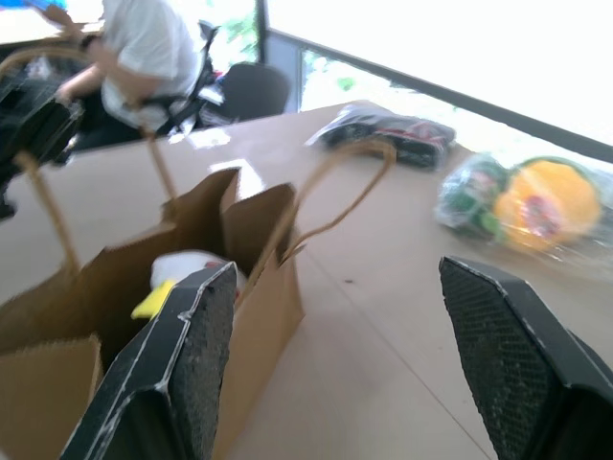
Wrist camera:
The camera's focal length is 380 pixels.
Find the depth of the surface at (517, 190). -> Somewhere near 42.7 cm.
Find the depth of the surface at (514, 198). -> Somewhere near 42.6 cm.
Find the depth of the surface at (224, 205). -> Somewhere near 26.3 cm.
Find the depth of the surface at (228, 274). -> Somewhere near 9.3 cm.
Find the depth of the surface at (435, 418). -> Somewhere near 28.4 cm.
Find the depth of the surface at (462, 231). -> Somewhere near 47.7 cm.
